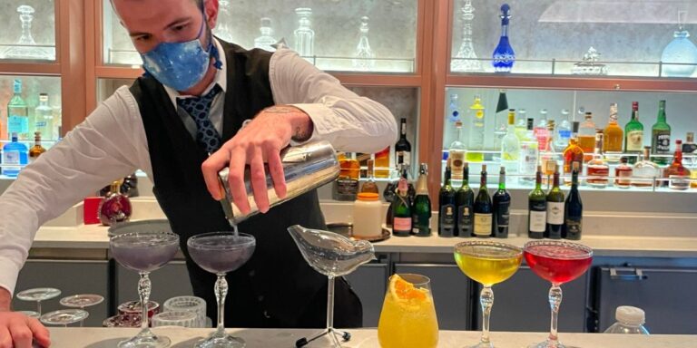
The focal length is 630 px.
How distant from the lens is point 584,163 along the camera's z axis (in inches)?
120

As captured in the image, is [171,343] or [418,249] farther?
[418,249]

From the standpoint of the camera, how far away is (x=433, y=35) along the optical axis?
2926mm

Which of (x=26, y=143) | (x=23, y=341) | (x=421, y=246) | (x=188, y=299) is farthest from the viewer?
(x=26, y=143)

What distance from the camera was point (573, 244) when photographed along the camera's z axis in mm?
1182

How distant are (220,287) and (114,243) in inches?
7.6

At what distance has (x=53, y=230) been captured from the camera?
2721 millimetres

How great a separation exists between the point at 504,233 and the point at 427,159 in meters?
0.49

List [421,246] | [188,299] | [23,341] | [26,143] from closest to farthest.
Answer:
[23,341] → [188,299] → [421,246] → [26,143]

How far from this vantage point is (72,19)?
2855mm

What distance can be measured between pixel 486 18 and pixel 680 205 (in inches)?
51.9

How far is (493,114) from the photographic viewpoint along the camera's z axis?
322 centimetres

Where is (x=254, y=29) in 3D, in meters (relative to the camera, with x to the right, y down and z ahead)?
(-0.48, -0.73, 3.18)

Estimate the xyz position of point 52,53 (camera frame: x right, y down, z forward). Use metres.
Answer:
(-1.48, -0.61, 3.14)

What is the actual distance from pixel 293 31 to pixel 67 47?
1.06 m

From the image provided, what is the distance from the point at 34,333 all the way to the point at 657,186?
9.50 feet

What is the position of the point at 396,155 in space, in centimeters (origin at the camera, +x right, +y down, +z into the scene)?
(24, -9, 315)

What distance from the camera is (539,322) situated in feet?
8.65

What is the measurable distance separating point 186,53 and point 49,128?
205 cm

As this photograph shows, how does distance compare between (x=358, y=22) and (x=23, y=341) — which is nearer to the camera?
(x=23, y=341)

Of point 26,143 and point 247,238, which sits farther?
point 26,143

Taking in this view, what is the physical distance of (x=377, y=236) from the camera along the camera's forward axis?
268 centimetres

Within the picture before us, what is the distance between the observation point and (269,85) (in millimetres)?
1541
